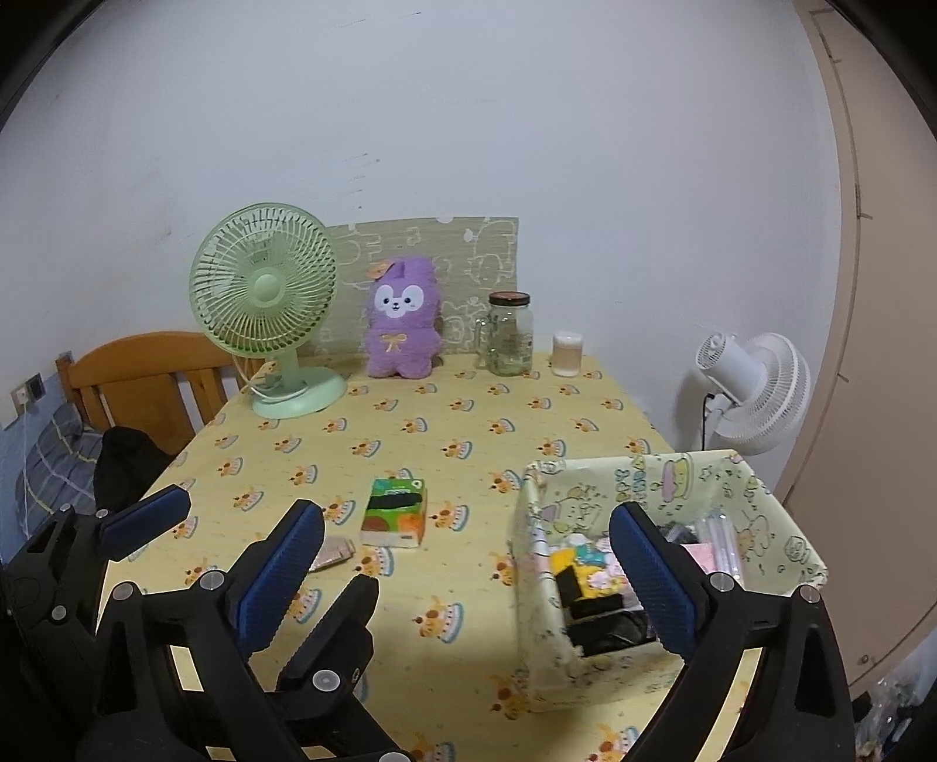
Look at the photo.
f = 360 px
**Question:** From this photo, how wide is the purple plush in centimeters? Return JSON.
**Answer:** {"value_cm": 11.9}

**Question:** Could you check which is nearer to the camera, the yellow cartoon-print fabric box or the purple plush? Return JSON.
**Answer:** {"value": "yellow cartoon-print fabric box"}

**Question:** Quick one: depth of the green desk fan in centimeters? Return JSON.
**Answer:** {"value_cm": 38.3}

